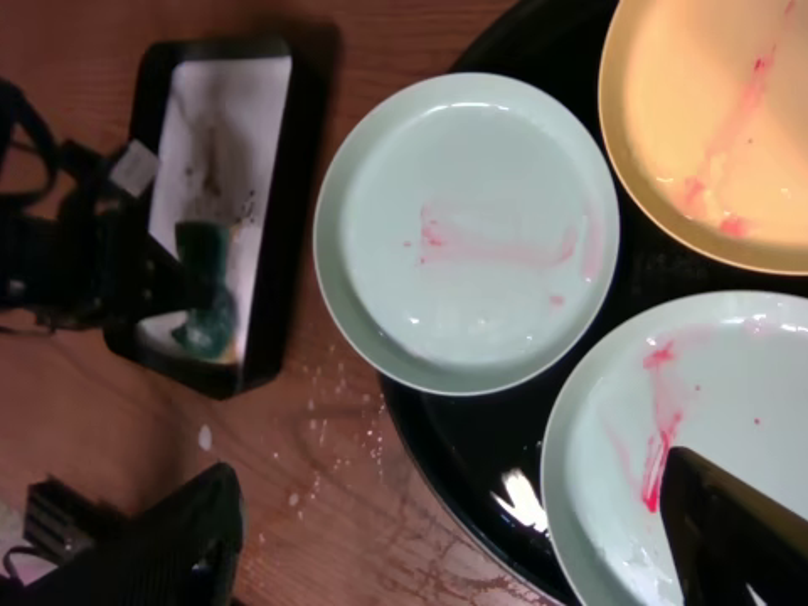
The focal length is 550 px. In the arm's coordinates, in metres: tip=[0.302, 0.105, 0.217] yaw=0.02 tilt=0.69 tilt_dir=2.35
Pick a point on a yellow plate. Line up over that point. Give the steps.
Yellow plate: at (780, 125)
Spot straight below the gripper: (643, 390)
Error right in the image ≈ 0.064 m
Error up in the image ≈ 0.126 m
Image right, in the arm's axes = (cos(yaw), sin(yaw)) = (cos(0.02), sin(0.02)) = (1.000, 0.020)
Image up, in the arm's axes = (-sin(yaw), cos(yaw)) = (-0.020, 1.000)
Move = error right · image right + error up · image up = 0.064 · (1.000, 0.020) + 0.126 · (-0.020, 1.000) = (0.061, 0.127) m
Target = tip + move = (0.302, 0.105) + (0.061, 0.127) = (0.363, 0.232) m
Length of the move = √(0.061² + 0.127²) = 0.141 m
Lined up before moving (within 0.02 m)? 0.141 ≥ 0.02, so no
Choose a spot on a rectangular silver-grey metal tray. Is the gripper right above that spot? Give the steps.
Rectangular silver-grey metal tray: at (224, 160)
Spot straight below the gripper: (643, 390)
Error right in the image ≈ -0.323 m
Error up in the image ≈ 0.167 m
Image right, in the arm's axes = (cos(yaw), sin(yaw)) = (cos(0.02), sin(0.02)) = (1.000, 0.020)
Image up, in the arm's axes = (-sin(yaw), cos(yaw)) = (-0.020, 1.000)
Move = error right · image right + error up · image up = -0.323 · (1.000, 0.020) + 0.167 · (-0.020, 1.000) = (-0.326, 0.161) m
Target = tip + move = (0.302, 0.105) + (-0.326, 0.161) = (-0.024, 0.266) m
Length of the move = √((-0.326)² + 0.161²) = 0.364 m
Lined up (within 0.02 m)? 0.364 ≥ 0.02, so no
